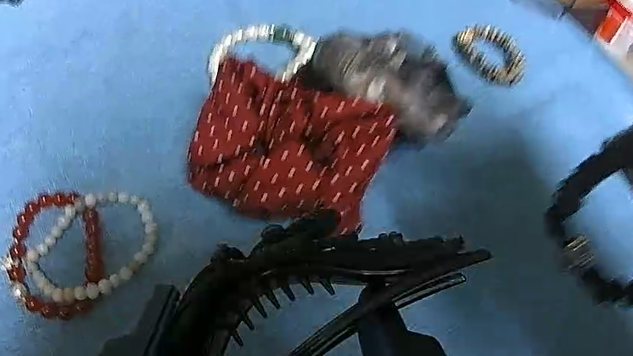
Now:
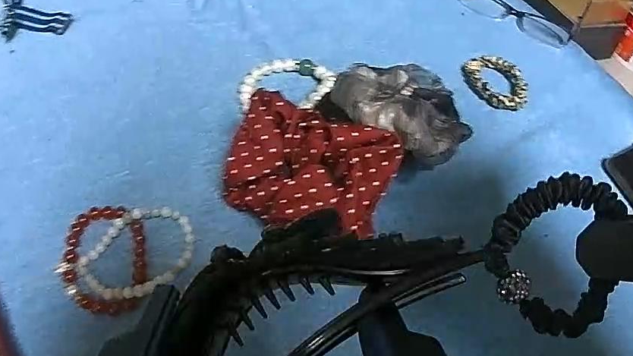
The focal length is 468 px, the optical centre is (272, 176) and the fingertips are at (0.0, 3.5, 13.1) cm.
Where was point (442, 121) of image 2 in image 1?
[437, 94]
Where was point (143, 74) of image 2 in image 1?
[105, 43]
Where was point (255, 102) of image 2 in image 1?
[225, 73]
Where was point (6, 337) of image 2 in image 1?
out of view
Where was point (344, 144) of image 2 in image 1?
[328, 120]
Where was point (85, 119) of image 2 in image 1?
[41, 95]
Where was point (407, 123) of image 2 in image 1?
[400, 95]
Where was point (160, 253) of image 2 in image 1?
[117, 246]
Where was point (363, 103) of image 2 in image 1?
[350, 72]
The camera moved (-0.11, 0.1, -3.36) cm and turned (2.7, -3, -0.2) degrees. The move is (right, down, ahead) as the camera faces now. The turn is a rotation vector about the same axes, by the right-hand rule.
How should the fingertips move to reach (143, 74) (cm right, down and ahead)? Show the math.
Match in image 1: (105, 43)
Lens distortion: too large to triangulate
Depth by eye ≈ 32.9 cm
Right of the camera ≈ -9.5 cm
Down from the camera ≈ -7.6 cm
From the fingertips = (right, down, depth) − fingertips = (-9.5, -7.6, 32.9) − (0.0, 3.5, 13.1) = (-9.5, -11.1, 19.8) cm
Would the fingertips close on that exact spot? no
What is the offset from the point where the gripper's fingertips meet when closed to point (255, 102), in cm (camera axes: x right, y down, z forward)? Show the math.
Match in image 1: (225, 73)
Lens distortion: small
Corrected for the turn = (225, 73) rotated by (-2.7, 3, 0.2) degrees = (250, 96)
Shift in y = 96 − 102 = -6 px, too small to triangulate
Depth by eye ≈ 25.3 cm
Right of the camera = (x − centre x) × depth / focal length = (255 − 272) × 25.3 / 468 = -0.9 cm
Down from the camera = (y − centre y) × depth / focal length = (102 − 176) × 25.3 / 468 = -4.0 cm
From the fingertips = (right, down, depth) − fingertips = (-0.9, -4.0, 25.3) − (0.0, 3.5, 13.1) = (-0.9, -7.5, 12.2) cm
Would the fingertips close on that exact spot? no
